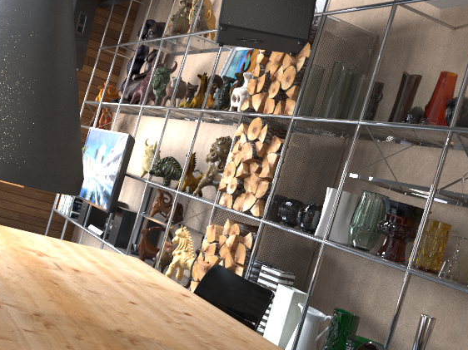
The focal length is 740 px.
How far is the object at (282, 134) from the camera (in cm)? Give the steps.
Opposite edges: (260, 133), (309, 144)
True size ≈ 27.9 cm
Apparent size = sqrt((309 - 260)^2 + (144 - 133)^2) = 50 px
Depth = focal length * true size / apparent size = 740 * 27.9 / 50 = 412.9 cm
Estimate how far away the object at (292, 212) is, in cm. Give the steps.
Opposite edges: (293, 199), (286, 224)
True size ≈ 13.8 cm
Apparent size = sqrt((293 - 286)^2 + (224 - 199)^2) = 26 px
Depth = focal length * true size / apparent size = 740 * 13.8 / 26 = 392.8 cm
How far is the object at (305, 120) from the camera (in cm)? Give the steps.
Opposite edges: (284, 115), (335, 118)
True size ≈ 27.7 cm
Apparent size = sqrt((335 - 284)^2 + (118 - 115)^2) = 51 px
Depth = focal length * true size / apparent size = 740 * 27.7 / 51 = 401.9 cm
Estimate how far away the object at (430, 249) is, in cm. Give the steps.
Opposite edges: (440, 221), (425, 271)
True size ≈ 20.8 cm
Apparent size = sqrt((440 - 425)^2 + (271 - 221)^2) = 52 px
Depth = focal length * true size / apparent size = 740 * 20.8 / 52 = 296.0 cm
